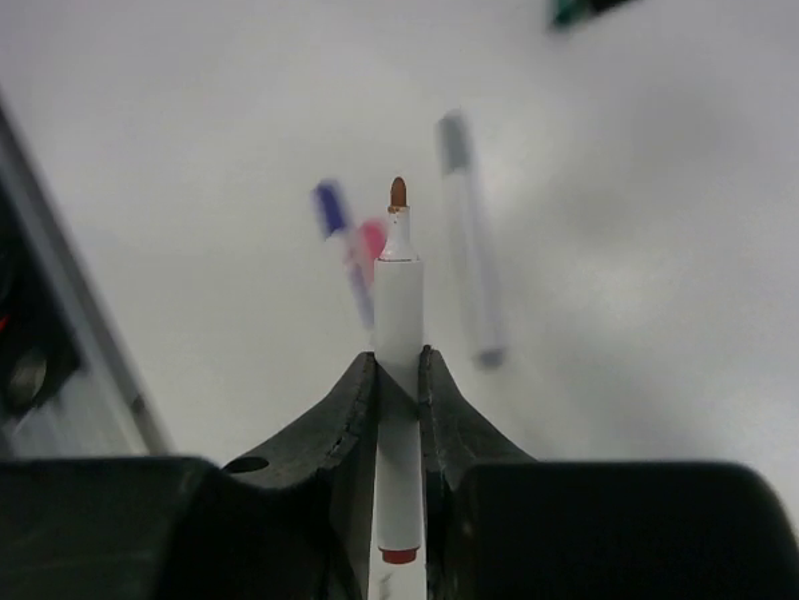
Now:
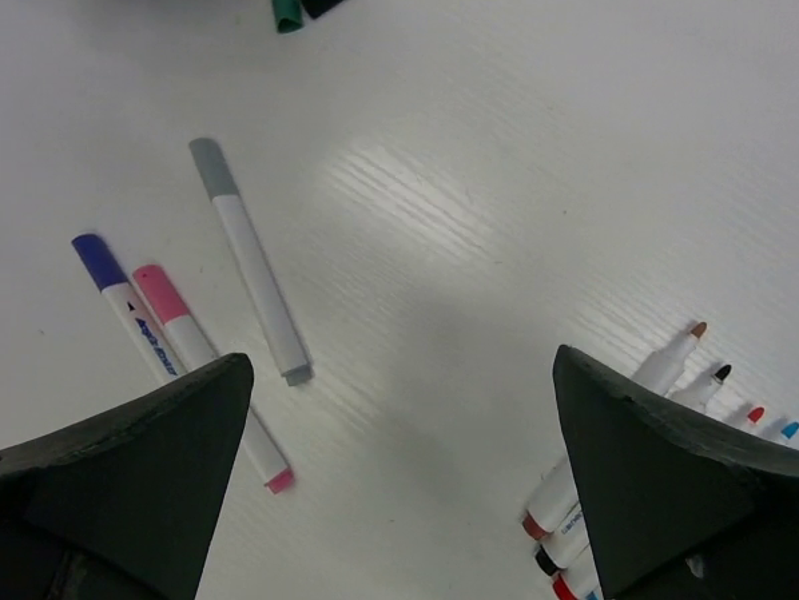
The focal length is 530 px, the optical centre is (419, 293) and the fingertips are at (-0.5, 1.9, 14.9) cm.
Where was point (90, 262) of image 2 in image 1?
[322, 212]
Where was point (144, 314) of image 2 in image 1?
[363, 264]
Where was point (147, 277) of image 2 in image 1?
[371, 232]
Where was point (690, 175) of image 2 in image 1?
out of view
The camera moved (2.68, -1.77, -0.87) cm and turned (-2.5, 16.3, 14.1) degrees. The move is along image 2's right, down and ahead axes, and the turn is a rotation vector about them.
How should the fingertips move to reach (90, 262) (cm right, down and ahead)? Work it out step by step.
Same point in image 1: (322, 212)
Lens distortion: too large to triangulate
Depth by eye: about 24.7 cm
Right of the camera: about -15.5 cm
Down from the camera: about -1.5 cm
From the fingertips = (right, down, depth) - fingertips = (-15.5, -1.5, 24.7) - (-0.5, 1.9, 14.9) = (-15.0, -3.4, 9.8) cm
Between the fingers? no
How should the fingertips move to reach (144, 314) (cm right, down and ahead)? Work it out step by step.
Same point in image 1: (363, 264)
Lens distortion: small
Without the rotation = (363, 264) rotated by (2.5, -16.3, -14.1) degrees = (193, 273)
Parallax in x = 193 - 144 = 49 px
Pixels from centre = 193 - 419 = -226 px
Depth = (focal length * move right - pixels from centre * move ahead) / parallax = (530 * 2.68 - (-226) * (-0.87)) / 49 = (1420.4 - 196.62) / 49 = 1223.78 / 49 = 25.0 cm
Right of the camera = (x - centre x) * depth / focal length = (144 - 419) * 25.0 / 530 = -13.0 cm
Down from the camera = (y - centre y) * depth / focal length = (314 - 293) * 25.0 / 530 = 1.0 cm
From the fingertips = (right, down, depth) - fingertips = (-13.0, 1.0, 25.0) - (-0.5, 1.9, 14.9) = (-12.5, -0.9, 10.1) cm
Between the fingers? no
